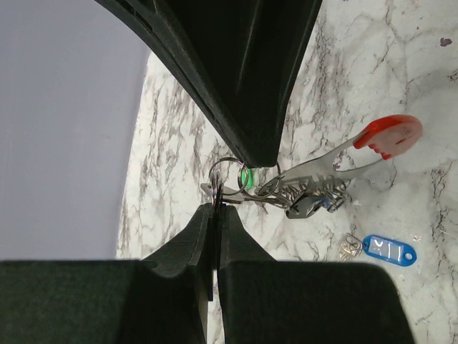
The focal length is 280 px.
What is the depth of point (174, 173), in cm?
54.1
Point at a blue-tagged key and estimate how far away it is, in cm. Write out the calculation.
Location: (396, 252)
Edges: (386, 260), (392, 240)
Size in pixels = sqrt((392 - 386)^2 + (260 - 240)^2) = 21 px
Actual size ≈ 2.2 cm
Depth = focal length * actual size / size in pixels = 280 * 2.2 / 21 = 29.3 cm
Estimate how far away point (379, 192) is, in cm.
28.9
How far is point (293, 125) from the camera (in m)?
0.364
